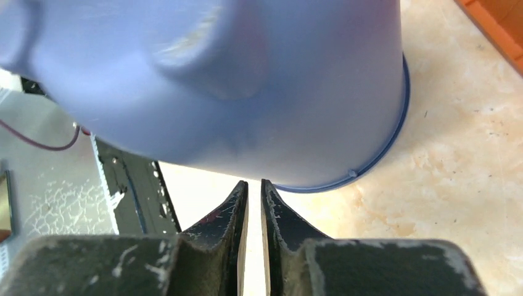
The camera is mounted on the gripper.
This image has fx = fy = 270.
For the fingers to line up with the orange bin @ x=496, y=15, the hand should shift 24.1 cm right.
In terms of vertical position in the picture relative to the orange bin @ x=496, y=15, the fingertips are further down.
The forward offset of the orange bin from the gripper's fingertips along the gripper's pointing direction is 19.4 cm.
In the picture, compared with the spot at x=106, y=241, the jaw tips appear higher.
